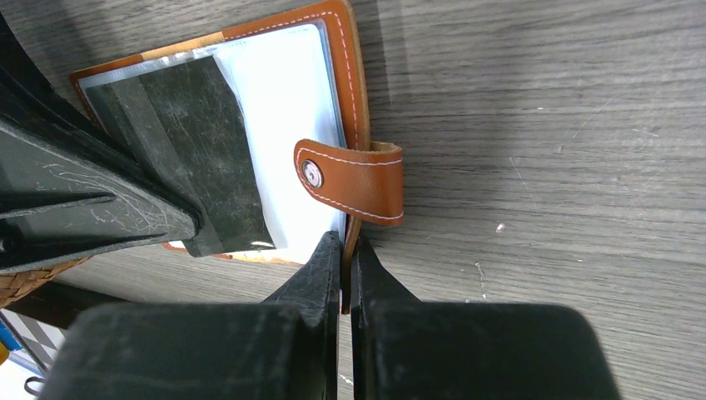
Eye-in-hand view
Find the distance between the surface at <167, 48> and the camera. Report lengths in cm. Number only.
13.8
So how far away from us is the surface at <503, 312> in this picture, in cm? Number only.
3.4
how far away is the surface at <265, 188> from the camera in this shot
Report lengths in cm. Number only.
15.2
